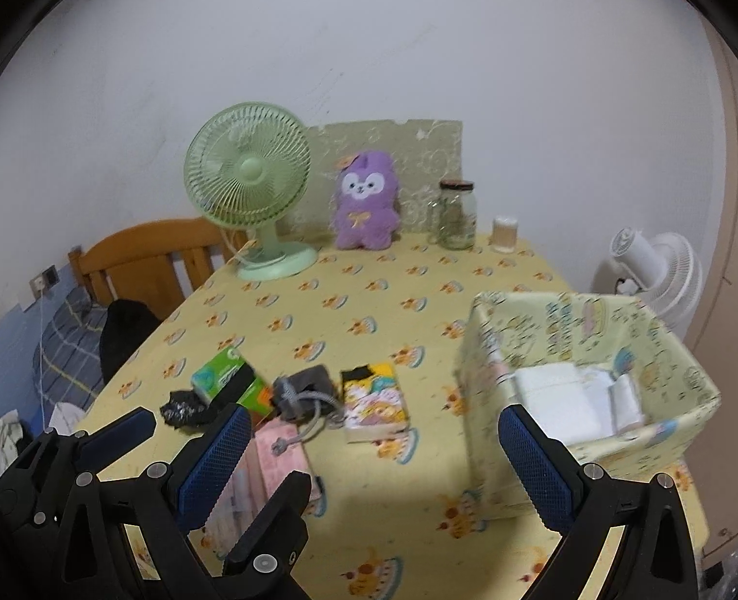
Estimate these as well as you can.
Operator: How far back from the lens is the small cup located at (505, 234)?
A. 6.6 in
B. 22.3 in
C. 12.1 in
Robot: B.
Operator: The purple plush located at (366, 200) or the crumpled black bag located at (182, 409), which one's closer?
A. the purple plush
B. the crumpled black bag
Robot: B.
Operator: How far from the camera would you say the green tissue pack located at (226, 375) is?
A. 9.5 in
B. 6.5 in
Robot: A.
Operator: Camera distance of the green desk fan located at (250, 181)?
A. 25.1 in
B. 6.7 in
C. 10.4 in
D. 16.2 in
Robot: D.
